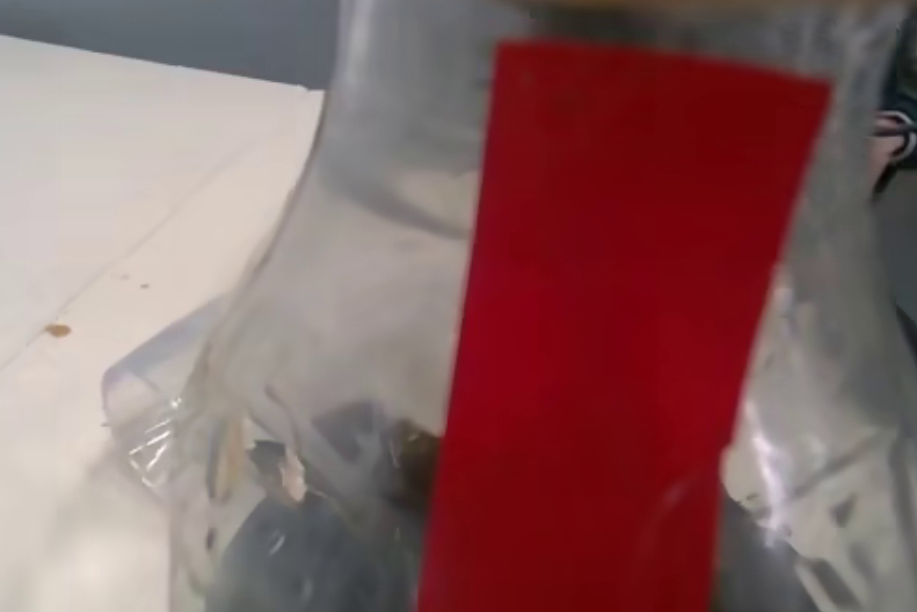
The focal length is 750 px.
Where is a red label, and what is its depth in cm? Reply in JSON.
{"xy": [605, 405], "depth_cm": 5.6}
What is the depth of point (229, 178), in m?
0.476
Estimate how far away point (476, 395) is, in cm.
5.7
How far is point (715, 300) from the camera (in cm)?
5.5
